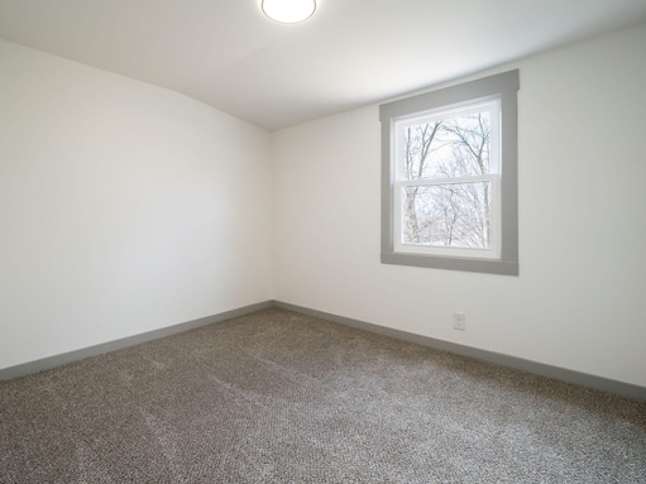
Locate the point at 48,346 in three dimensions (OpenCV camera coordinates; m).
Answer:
(-2.05, 0.78, 2.20)

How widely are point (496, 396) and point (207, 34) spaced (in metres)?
2.93

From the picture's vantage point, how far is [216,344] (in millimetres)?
2808

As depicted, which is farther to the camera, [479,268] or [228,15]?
[479,268]

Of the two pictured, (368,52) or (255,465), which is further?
(368,52)

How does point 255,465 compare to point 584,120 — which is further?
point 584,120

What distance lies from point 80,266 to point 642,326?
385 centimetres

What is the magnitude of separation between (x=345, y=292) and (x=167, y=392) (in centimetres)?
198

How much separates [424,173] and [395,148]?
38 centimetres

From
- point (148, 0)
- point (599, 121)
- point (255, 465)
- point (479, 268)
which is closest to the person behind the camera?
point (255, 465)

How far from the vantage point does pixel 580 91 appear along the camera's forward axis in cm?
224

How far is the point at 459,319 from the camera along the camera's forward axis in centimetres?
273

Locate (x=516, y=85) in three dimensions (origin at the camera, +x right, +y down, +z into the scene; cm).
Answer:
(136, -112, 245)

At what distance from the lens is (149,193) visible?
2.83 meters

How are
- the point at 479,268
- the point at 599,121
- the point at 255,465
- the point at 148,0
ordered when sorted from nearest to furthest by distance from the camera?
the point at 255,465 < the point at 148,0 < the point at 599,121 < the point at 479,268

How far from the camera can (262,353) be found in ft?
8.68

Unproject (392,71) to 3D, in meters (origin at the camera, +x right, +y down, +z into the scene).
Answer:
(0.52, -1.32, 2.57)

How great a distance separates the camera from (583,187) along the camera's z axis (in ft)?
7.33

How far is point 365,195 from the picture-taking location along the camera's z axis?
10.7ft

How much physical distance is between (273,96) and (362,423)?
2.77 meters

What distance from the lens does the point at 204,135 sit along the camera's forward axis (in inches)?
129

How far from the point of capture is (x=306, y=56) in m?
2.35

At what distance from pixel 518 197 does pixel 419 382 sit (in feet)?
4.91
